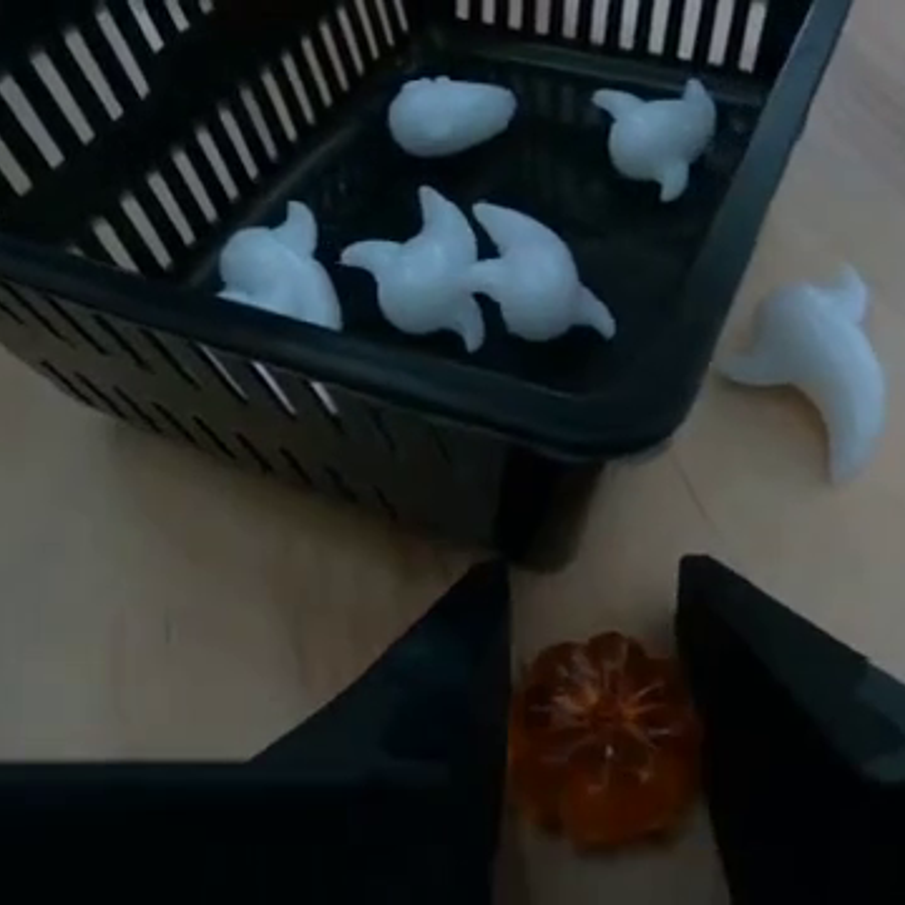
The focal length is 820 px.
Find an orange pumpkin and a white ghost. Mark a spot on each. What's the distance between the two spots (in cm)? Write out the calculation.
Orange pumpkin: pixel (602, 737), depth ~ 9.3 cm
White ghost: pixel (825, 365), depth ~ 12.8 cm
Offset across the image ~ 6.0 cm
Depth offset = 12.8 - 9.3 = 3.5 cm
Straight-line distance = sqrt(offset across the image**2 + depth offset**2) = sqrt(6.0**2 + 3.5**2) = 6.9 cm
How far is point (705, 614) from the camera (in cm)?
9.0
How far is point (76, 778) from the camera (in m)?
0.036
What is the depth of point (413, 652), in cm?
7.8
